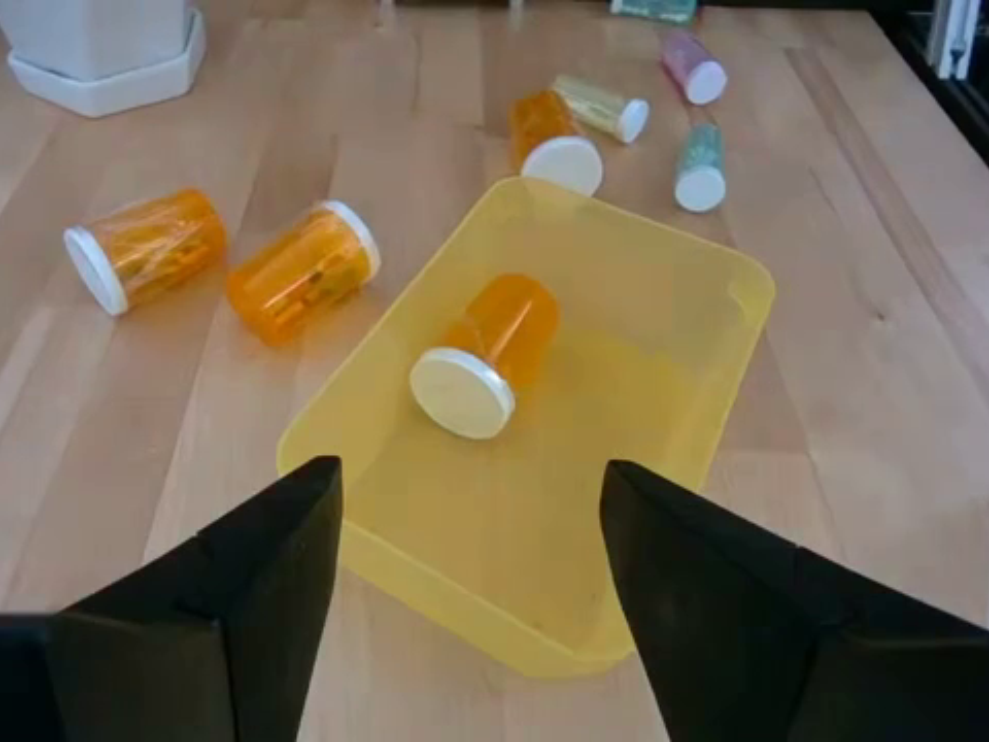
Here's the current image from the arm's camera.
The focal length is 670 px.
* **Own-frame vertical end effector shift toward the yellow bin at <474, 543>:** Down
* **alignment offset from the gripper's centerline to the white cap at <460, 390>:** Right 0.8 cm; down 4.4 cm
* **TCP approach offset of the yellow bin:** 13.5 cm
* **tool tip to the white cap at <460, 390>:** 16.9 cm
